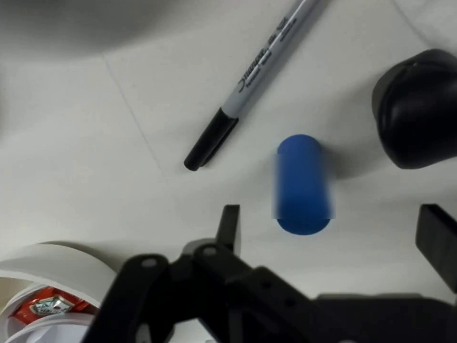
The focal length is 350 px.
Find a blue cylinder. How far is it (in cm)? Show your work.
Location: (302, 191)
Endpoints: (276, 184), (326, 184)
Size in the image = 326 − 276 = 50 px
Real size ≈ 2.6 cm
Distance = focal length × real size / size in the image = 350 × 2.6 / 50 = 18.2 cm
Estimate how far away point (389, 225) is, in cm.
25.9
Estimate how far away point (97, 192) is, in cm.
25.2
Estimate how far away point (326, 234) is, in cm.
26.7
